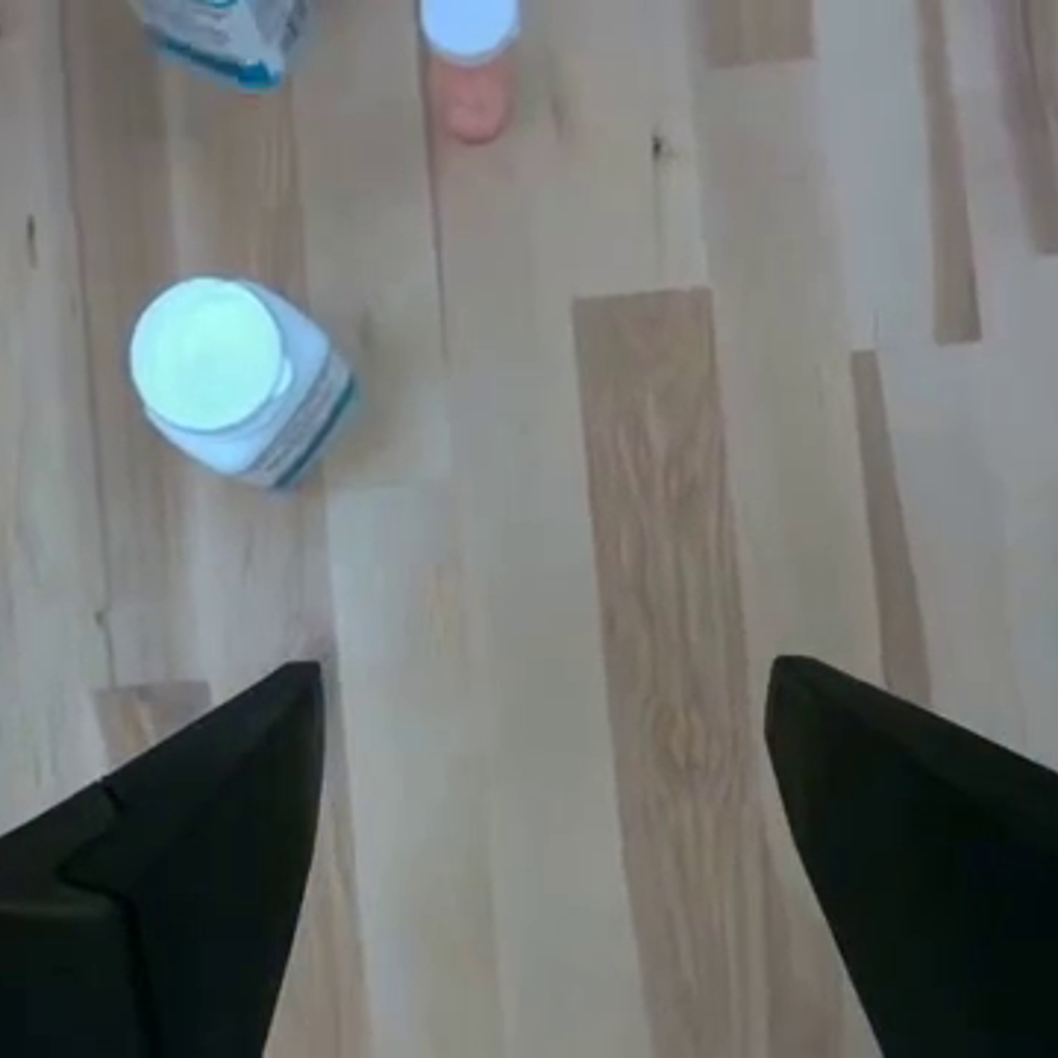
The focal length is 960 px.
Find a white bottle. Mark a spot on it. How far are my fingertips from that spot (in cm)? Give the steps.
Where the fingertips would meet: at (547, 705), depth ~ 11.0 cm
White bottle: at (245, 380), depth ~ 23.6 cm
Ahead = object depth - fingertip depth = 23.6 - 11.0 = 12.6 cm
Right of the fingertips ~ -6.3 cm
Down from the fingertips ~ -5.8 cm
Total distance = sqrt(ahead**2 + right**2 + down**2) = sqrt(12.6**2 + (-6.3)**2 + (-5.8)**2) = 15.2 cm
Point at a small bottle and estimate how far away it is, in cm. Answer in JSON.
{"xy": [480, 54], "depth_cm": 26.2}
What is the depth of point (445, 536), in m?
0.317
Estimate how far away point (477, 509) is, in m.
0.317
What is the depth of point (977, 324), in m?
0.313
